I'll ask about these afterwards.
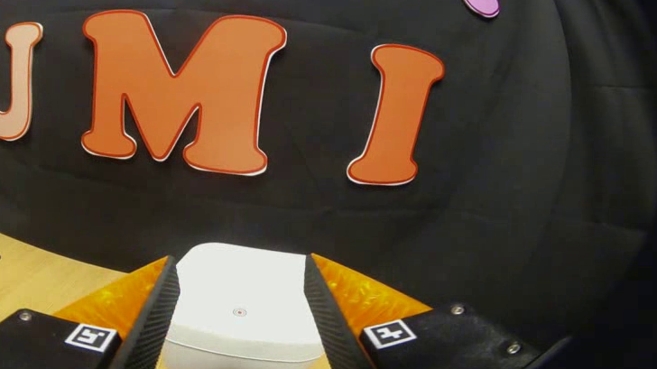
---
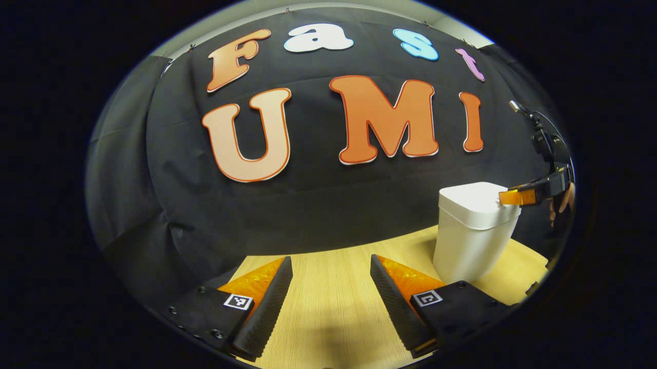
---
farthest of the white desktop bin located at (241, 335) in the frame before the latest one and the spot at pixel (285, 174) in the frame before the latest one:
the spot at pixel (285, 174) in the frame before the latest one
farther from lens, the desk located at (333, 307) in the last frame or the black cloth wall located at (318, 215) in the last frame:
the black cloth wall
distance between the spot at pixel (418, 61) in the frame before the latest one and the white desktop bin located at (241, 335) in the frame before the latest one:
54.3 centimetres
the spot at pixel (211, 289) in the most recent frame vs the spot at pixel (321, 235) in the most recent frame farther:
the spot at pixel (321, 235) in the most recent frame
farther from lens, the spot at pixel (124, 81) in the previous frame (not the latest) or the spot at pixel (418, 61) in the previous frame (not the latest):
the spot at pixel (418, 61) in the previous frame (not the latest)
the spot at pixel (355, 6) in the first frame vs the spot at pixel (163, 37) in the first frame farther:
the spot at pixel (355, 6) in the first frame
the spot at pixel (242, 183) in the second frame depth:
46.2 centimetres
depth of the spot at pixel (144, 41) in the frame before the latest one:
33.0 centimetres
